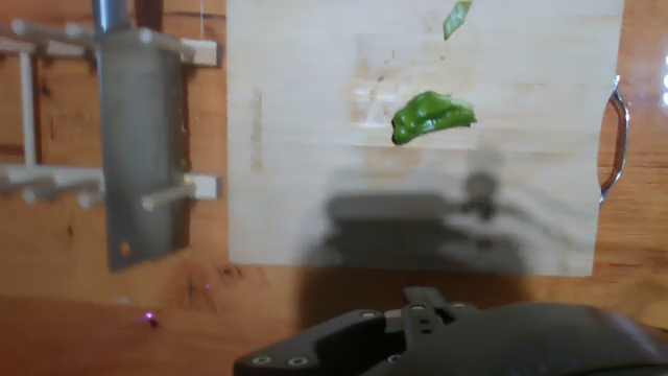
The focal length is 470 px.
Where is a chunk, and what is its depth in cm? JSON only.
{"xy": [430, 113], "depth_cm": 39.0}
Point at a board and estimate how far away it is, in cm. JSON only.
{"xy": [314, 188], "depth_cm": 42.4}
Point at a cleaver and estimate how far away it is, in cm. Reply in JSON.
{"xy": [141, 157], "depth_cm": 37.3}
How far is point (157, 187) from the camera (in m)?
0.391
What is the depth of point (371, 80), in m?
0.407
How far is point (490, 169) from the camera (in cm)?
41.7
